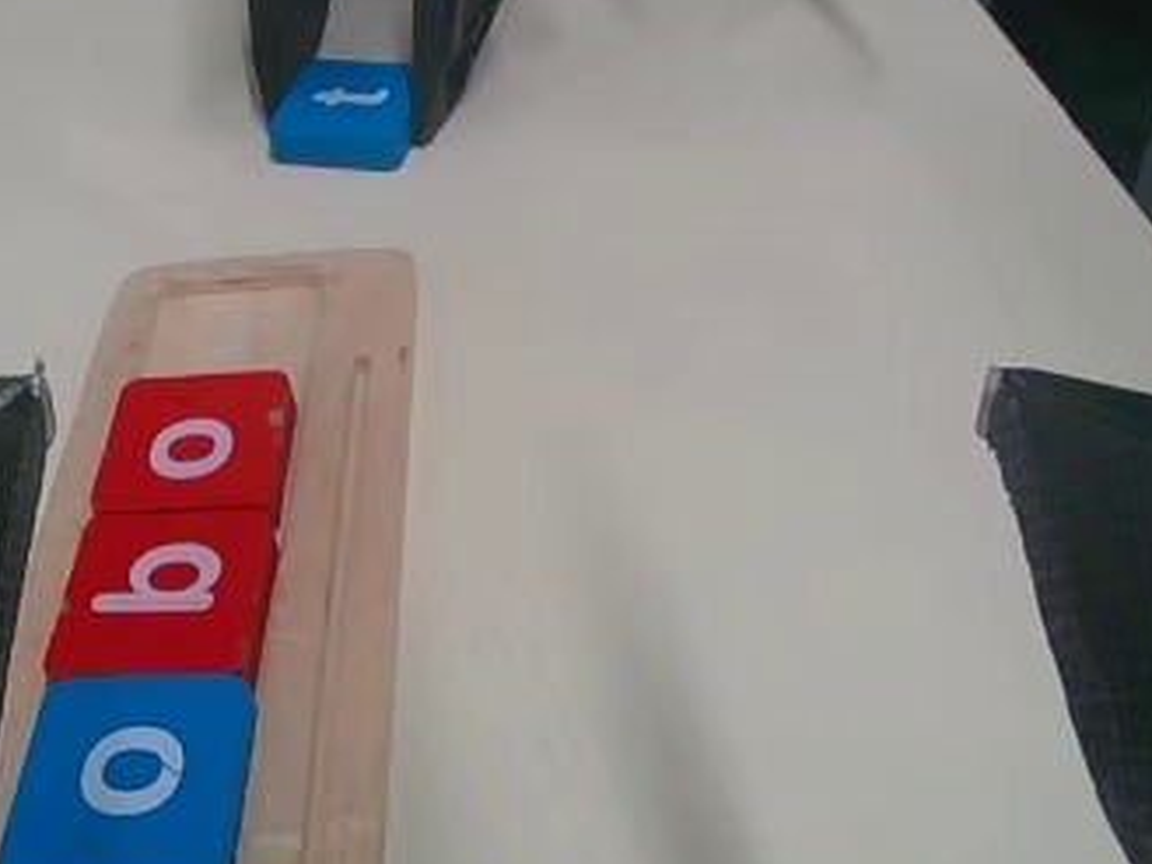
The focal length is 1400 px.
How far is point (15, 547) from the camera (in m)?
0.098
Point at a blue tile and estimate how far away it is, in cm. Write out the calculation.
Position in the image: (344, 117)
Edge pixels: (279, 109), (411, 119)
Apparent span = sqrt((411 - 279)^2 + (119 - 109)^2) = 132 px
Physical span ≈ 3.4 cm
Depth = focal length * physical span / apparent span = 1400 * 3.4 / 132 = 36.1 cm
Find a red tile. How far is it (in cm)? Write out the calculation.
Position in the image: (173, 585)
Edge pixels: (69, 593), (268, 596)
Apparent span = sqrt((268 - 69)^2 + (596 - 593)^2) = 199 px
Physical span ≈ 3.4 cm
Depth = focal length * physical span / apparent span = 1400 * 3.4 / 199 = 23.9 cm
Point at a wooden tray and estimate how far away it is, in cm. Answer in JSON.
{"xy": [327, 323], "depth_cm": 28.8}
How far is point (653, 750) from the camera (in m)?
0.206
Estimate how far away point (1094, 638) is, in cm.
9.0
